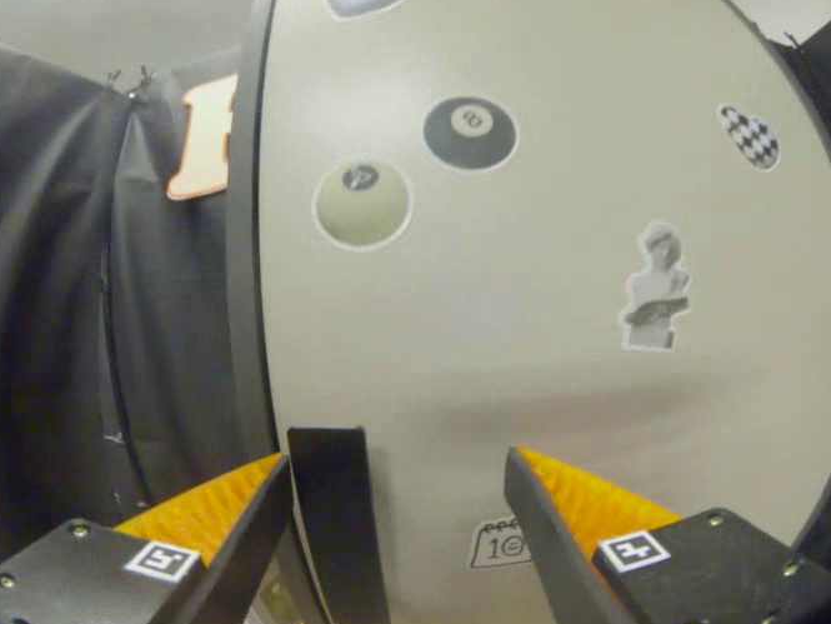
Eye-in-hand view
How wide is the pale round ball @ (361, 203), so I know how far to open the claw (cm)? 3.7cm
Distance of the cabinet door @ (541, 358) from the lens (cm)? 15.0cm
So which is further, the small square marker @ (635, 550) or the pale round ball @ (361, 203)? The pale round ball
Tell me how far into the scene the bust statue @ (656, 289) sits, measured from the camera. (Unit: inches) 5.9in
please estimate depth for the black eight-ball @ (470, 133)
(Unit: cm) 15.1cm
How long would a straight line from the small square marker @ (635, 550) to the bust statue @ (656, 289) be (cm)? 12.3cm
